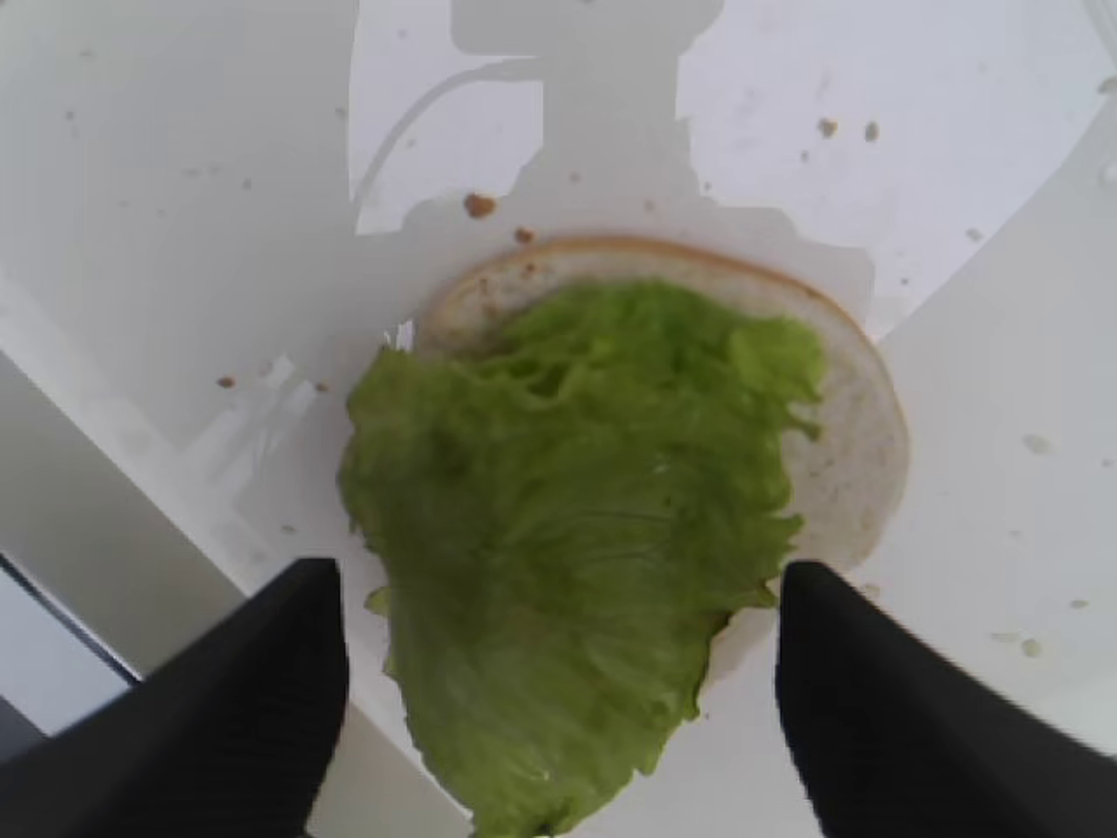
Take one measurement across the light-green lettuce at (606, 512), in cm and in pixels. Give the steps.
Physical span: about 7.8 cm
Endpoints: (546, 297), (670, 736)
Span in the image = sqrt((670 - 546)^2 + (736 - 297)^2) = 456 px
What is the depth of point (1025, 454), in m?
0.153
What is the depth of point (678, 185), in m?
0.136
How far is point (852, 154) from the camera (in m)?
0.133
